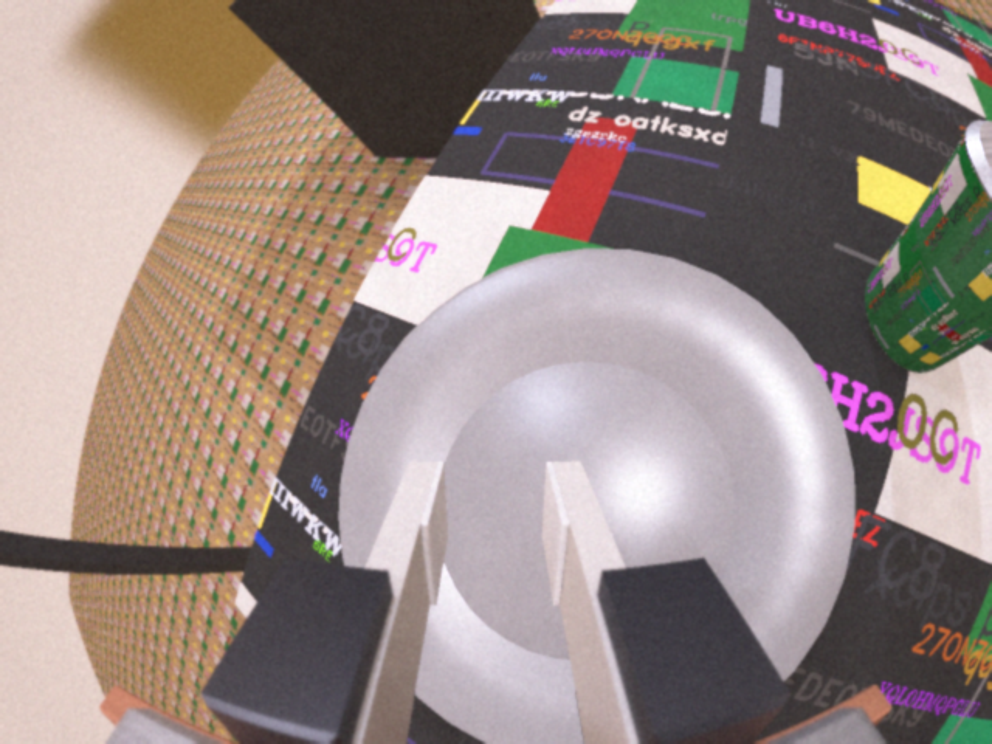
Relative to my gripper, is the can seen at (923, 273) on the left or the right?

right

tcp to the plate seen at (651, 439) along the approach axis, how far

~0.075 metres

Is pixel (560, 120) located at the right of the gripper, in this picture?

yes

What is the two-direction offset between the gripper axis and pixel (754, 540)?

right: 0.117 metres, then down: 0.050 metres

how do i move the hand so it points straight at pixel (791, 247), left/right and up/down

right: 0.165 metres, then up: 0.084 metres

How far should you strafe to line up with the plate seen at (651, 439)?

right: 0.074 metres

